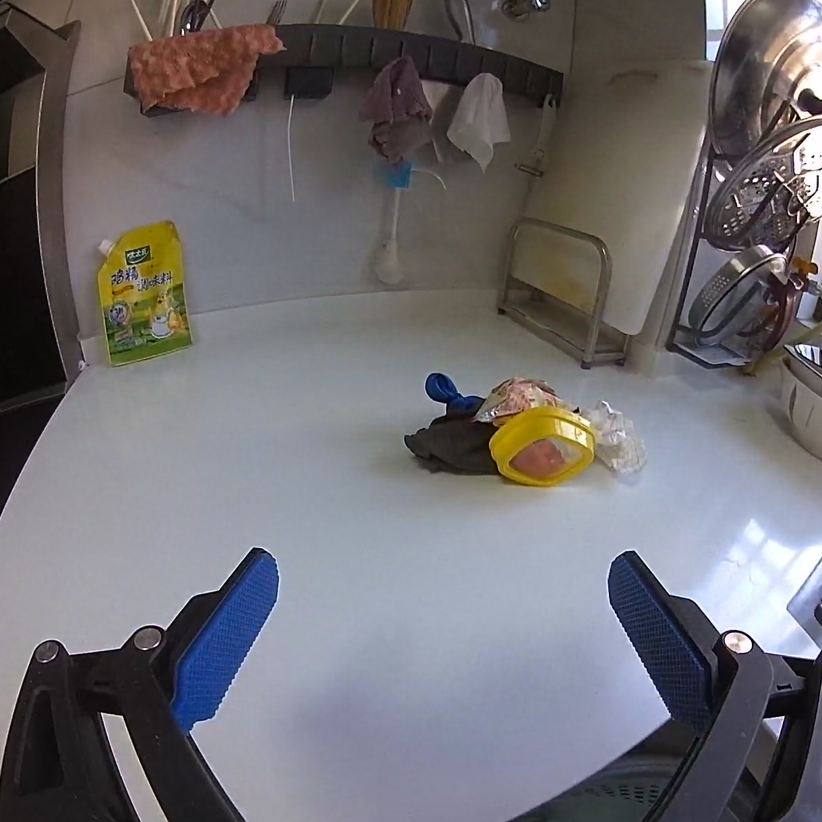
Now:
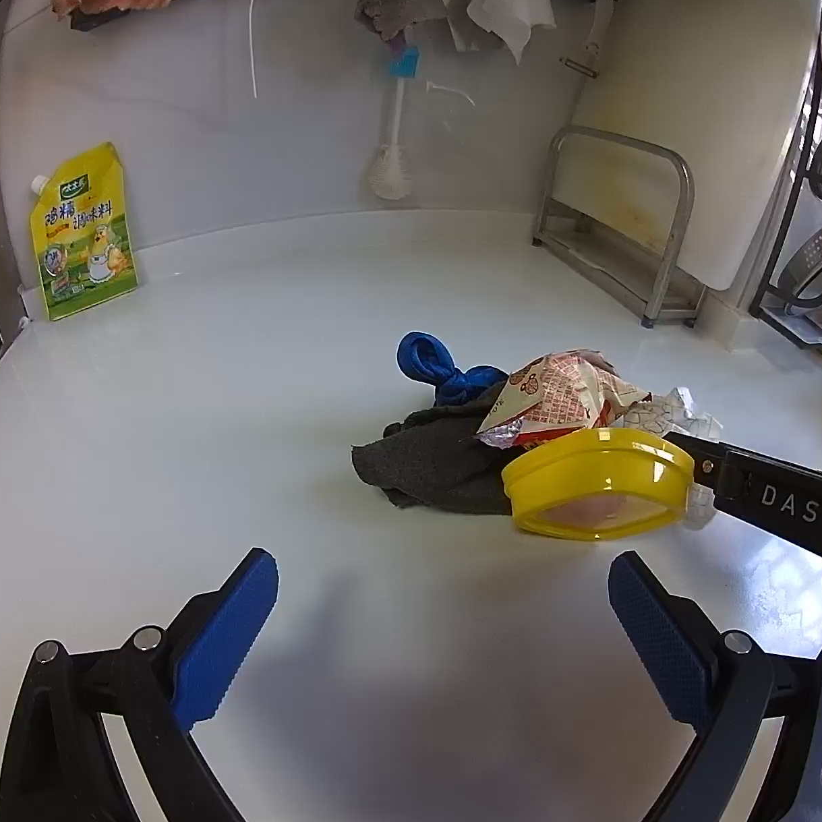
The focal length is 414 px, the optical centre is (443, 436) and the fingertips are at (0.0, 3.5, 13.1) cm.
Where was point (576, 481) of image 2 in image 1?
[530, 436]
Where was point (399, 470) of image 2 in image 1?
[434, 444]
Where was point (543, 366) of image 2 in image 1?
[510, 384]
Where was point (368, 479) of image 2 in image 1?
[416, 450]
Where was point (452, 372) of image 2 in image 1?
[456, 395]
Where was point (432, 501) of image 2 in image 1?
[454, 463]
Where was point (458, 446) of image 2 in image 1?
[463, 429]
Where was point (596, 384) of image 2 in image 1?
[542, 399]
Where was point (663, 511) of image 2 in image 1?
[588, 460]
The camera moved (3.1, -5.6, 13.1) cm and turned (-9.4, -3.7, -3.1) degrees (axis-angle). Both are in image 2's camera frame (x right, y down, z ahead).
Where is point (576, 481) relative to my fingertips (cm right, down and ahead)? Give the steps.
Match in image 1: (530, 436)
Lens distortion: small
Without the rotation = (530, 436) rotated by (9.4, 3.7, 3.1) degrees = (561, 373)
Parallax in y = 373 - 481 = -108 px
Pixels from centre = 373 - 436 = -63 px
Depth = (focal length * move down - pixels from centre * move ahead) / parallax = (414 * (-5.6) - (-63) * 13.1) / (-108) = (-2318.4 - (-825.3)) / (-108) = -1493.1 / (-108) = 13.8 cm
Right of the camera: about 4.6 cm
Down from the camera: about 1.6 cm
Offset = (right, down, depth) - fingertips = (4.6, 1.6, 13.8) - (0.0, 3.5, 13.1) = (4.6, -1.9, 0.7) cm
Between the fingers? maybe
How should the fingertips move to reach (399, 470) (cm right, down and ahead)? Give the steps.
Match in image 1: (434, 444)
Lens distortion: small
Without the rotation = (434, 444) rotated by (9.4, 3.7, 3.1) degrees = (462, 376)
Parallax in y = 376 - 470 = -94 px
Pixels from centre = 376 - 436 = -60 px
Depth = (focal length * move down - pixels from centre * move ahead) / parallax = (414 * (-5.6) - (-60) * 13.1) / (-94) = (-2318.4 - (-786)) / (-94) = -1532.4 / (-94) = 16.3 cm
Right of the camera = (x - centre x) * depth / focal length = (399 - 443) * 16.3 / 414 = -1.7 cm
Down from the camera = (y - centre y) * depth / focal length = (470 - 436) * 16.3 / 414 = 1.3 cm
Offset = (right, down, depth) - fingertips = (-1.7, 1.3, 16.3) - (0.0, 3.5, 13.1) = (-1.7, -2.2, 3.2) cm
Between the fingers? no
